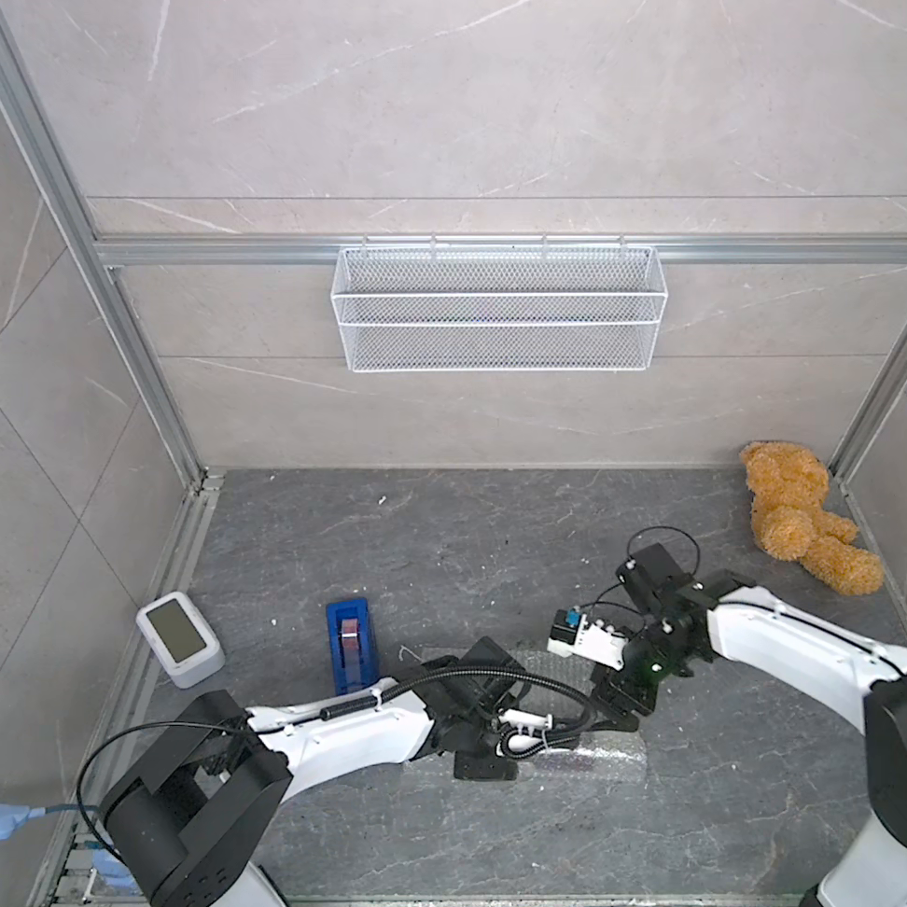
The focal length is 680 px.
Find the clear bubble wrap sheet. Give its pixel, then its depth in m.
(610, 755), 0.842 m
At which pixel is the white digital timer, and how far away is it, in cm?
(182, 640), 96.4 cm
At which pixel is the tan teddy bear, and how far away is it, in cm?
(781, 509), 96.9 cm
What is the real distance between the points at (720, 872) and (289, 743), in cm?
58.6
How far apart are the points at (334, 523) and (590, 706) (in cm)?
57.0
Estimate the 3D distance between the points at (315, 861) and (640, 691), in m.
0.441
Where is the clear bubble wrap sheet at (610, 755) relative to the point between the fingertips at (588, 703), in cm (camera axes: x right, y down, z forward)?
2.3, 5.6, -3.3
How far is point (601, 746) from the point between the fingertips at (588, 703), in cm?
5.7
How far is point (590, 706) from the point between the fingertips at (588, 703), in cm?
7.8
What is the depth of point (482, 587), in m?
1.078
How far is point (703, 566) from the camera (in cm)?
110.3
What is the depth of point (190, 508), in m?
1.250
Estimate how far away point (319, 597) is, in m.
1.062
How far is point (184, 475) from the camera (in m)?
1.240
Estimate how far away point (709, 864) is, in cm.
81.9
